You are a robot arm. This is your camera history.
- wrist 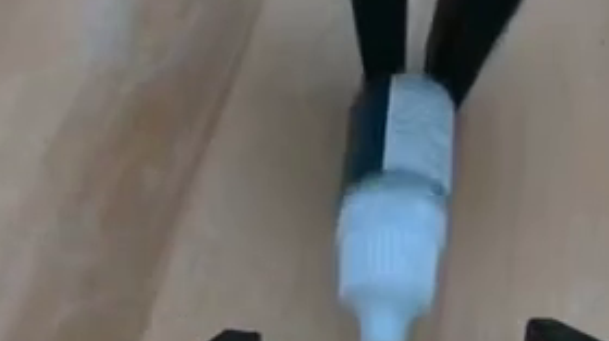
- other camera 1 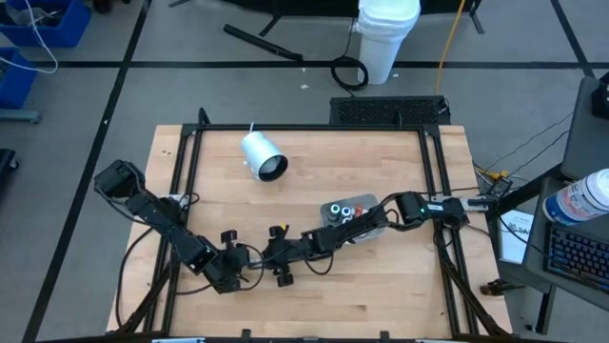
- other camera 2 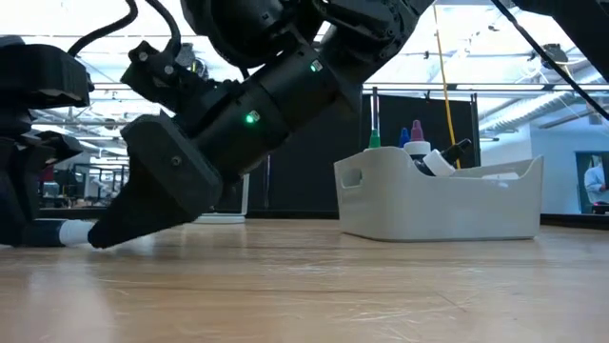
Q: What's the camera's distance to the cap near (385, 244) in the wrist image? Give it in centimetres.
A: Around 11.0 cm
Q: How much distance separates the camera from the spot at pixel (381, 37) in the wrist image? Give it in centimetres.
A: Around 12.7 cm
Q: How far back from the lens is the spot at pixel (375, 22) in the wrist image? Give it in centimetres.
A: Around 12.5 cm
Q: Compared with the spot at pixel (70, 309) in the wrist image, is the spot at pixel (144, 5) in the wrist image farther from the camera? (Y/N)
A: Y
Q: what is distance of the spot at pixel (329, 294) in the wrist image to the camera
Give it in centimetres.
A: Around 12.1 cm
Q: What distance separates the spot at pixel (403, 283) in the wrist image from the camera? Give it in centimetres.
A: Around 10.8 cm
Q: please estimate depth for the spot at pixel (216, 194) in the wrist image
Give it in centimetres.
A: Around 13.0 cm
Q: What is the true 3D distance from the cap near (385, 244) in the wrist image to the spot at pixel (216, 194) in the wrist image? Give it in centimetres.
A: Around 3.6 cm
